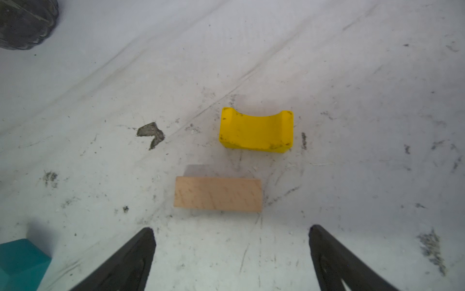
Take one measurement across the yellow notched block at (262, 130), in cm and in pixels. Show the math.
Real size ≈ 5.7 cm
Opposite edges: (220, 128), (293, 132)
Size in the image = √((293 − 220)² + (132 − 128)²) = 73 px
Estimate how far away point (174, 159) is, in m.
0.165
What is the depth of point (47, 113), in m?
0.198
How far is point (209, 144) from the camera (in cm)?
16.3
